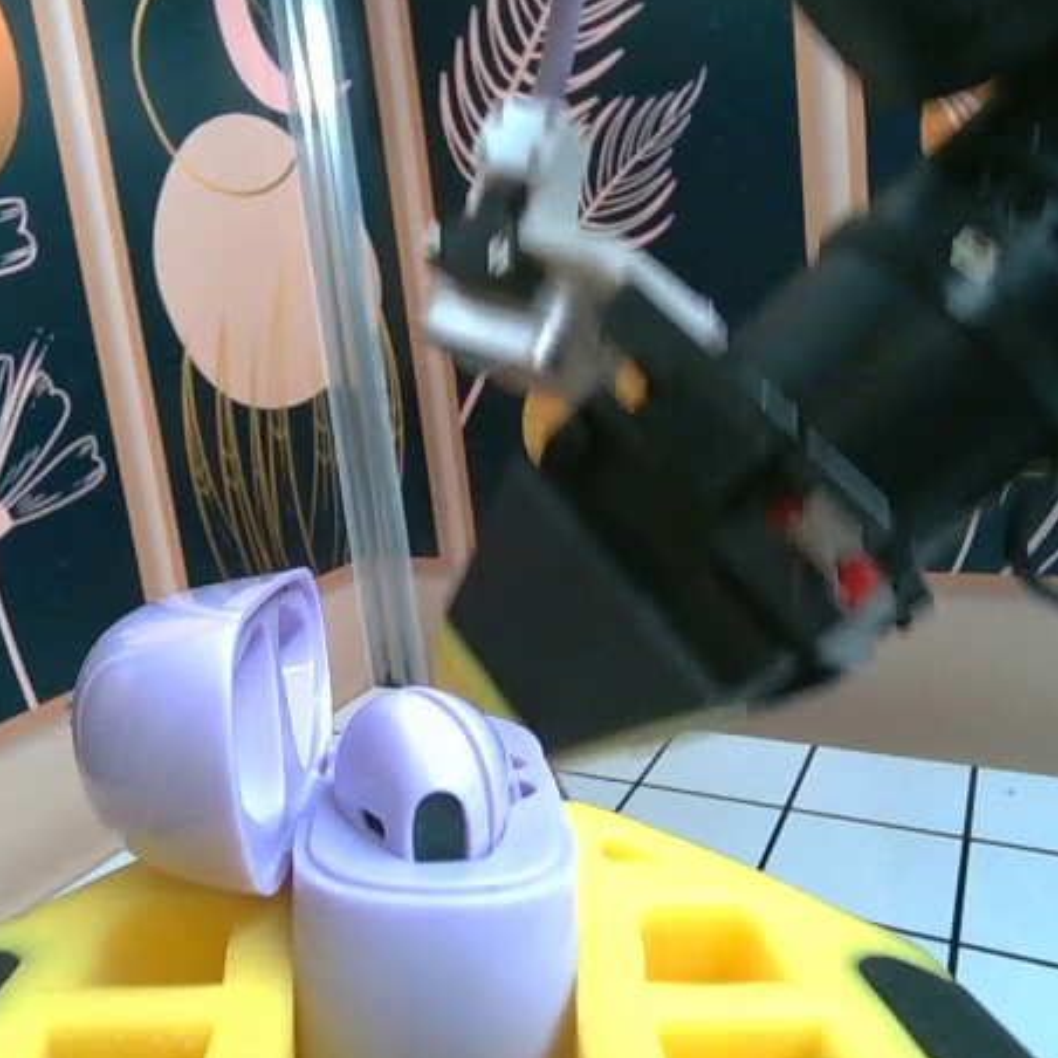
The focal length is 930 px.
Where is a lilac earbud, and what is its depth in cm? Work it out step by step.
Position in the image: (424, 789)
Endpoints: (335, 774), (511, 774)
Span in pixels = 511 - 335 = 176 px
Physical span ~ 1.2 cm
Depth = focal length * physical span / span in pixels = 930 * 1.2 / 176 = 6.3 cm
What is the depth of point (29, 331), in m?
0.623
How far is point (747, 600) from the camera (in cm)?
15.8
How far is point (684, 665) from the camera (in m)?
0.158
